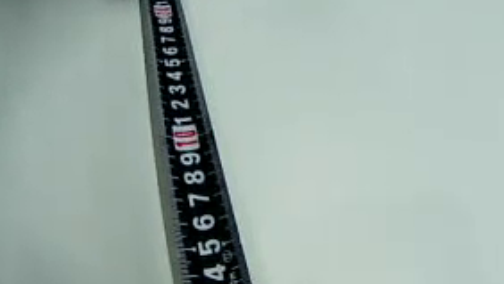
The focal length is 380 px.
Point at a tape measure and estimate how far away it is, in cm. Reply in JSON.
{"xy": [211, 277], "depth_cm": 12.6}
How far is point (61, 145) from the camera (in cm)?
17.8
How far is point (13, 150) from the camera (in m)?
0.18
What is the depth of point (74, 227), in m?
0.15
